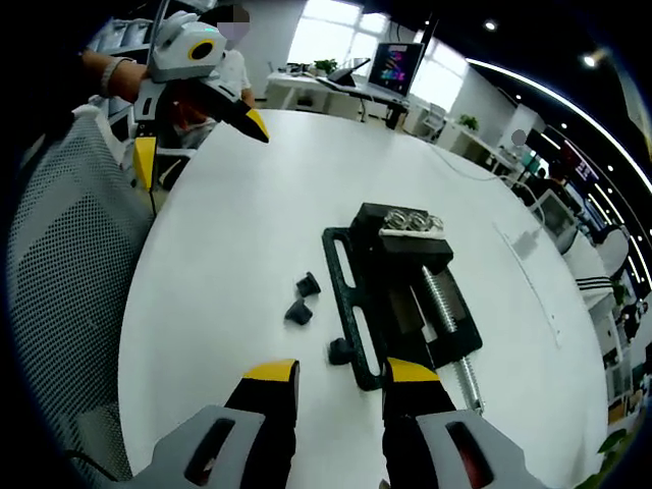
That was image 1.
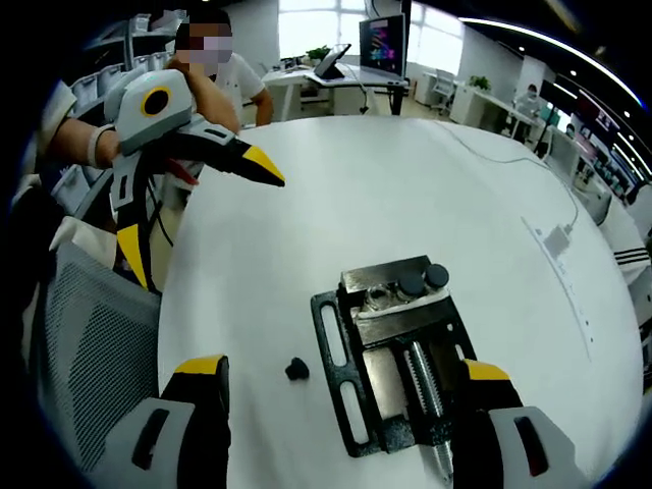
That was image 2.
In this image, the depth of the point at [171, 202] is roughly seventy-eight centimetres.
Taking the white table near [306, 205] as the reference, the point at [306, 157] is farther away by eight centimetres.
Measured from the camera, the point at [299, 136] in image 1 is thirty-seven centimetres away.
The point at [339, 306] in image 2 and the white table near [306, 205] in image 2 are fifteen centimetres apart.
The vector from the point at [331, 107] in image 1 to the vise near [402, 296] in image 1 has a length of three hundred eleven centimetres.
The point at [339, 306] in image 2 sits nineteen centimetres from the camera.
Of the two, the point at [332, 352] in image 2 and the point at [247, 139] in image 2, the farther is the point at [247, 139] in image 2.
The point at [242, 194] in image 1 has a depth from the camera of twenty-two centimetres.
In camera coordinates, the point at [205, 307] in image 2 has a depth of nineteen centimetres.
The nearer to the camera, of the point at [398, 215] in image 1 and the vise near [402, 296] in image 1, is the vise near [402, 296] in image 1.
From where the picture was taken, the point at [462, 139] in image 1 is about two hundred sixty-eight centimetres away.
